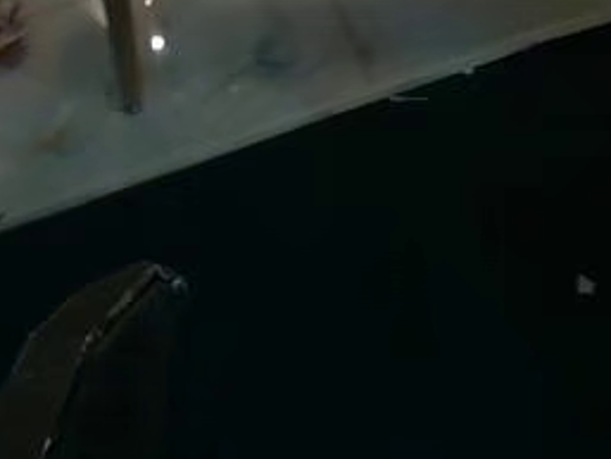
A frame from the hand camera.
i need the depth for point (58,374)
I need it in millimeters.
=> Its depth is about 84 mm.
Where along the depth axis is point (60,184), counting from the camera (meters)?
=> Looks like 1.193 m.
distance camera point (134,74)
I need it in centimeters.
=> Point (134,74) sits about 121.6 cm away.
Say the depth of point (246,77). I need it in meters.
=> Its depth is about 1.235 m.
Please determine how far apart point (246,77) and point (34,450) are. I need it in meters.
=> They're about 1.179 m apart.
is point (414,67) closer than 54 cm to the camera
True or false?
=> False
